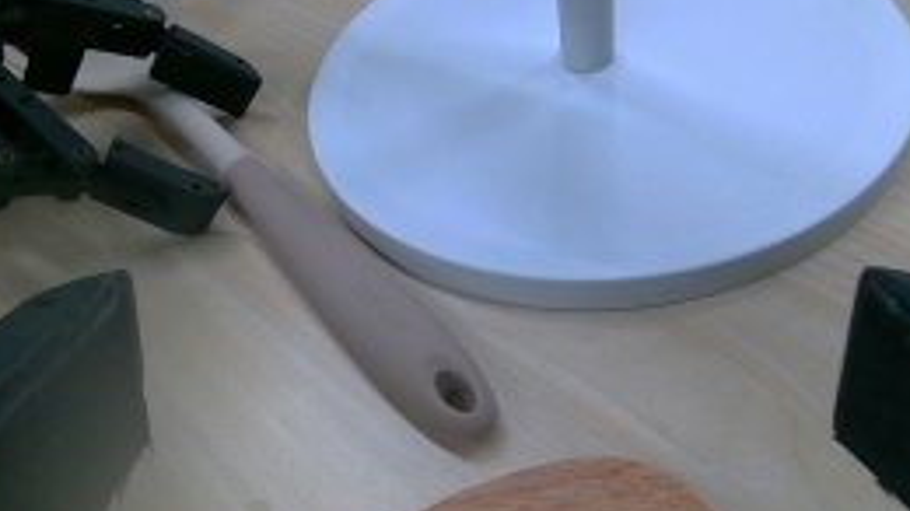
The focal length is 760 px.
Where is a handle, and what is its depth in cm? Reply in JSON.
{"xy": [411, 358], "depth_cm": 19.9}
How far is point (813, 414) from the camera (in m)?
0.183
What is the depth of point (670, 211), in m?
0.219
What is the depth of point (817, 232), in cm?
20.8
